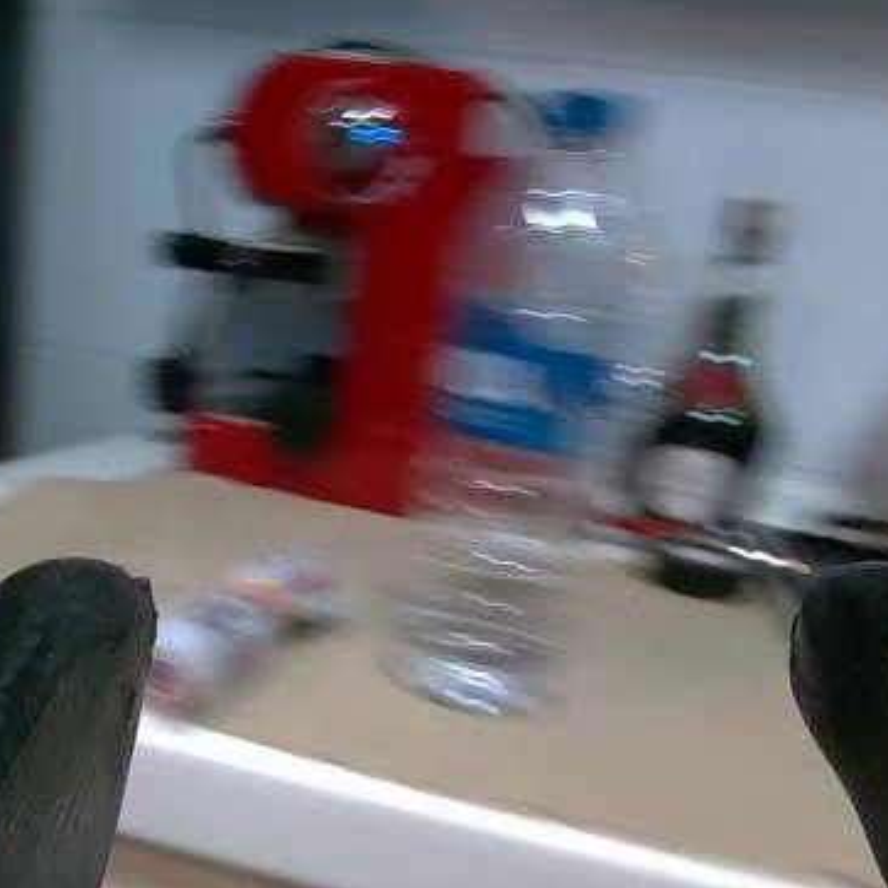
**Could you tell me the width of the blue label at (516, 391)?
A. 3.4 centimetres B. 2.1 centimetres C. 8.5 centimetres D. 5.3 centimetres**
D

**If I'm looking through this camera, how far away is the blue label at (516, 391)?
A. 32.4 centimetres B. 46.3 centimetres**
A

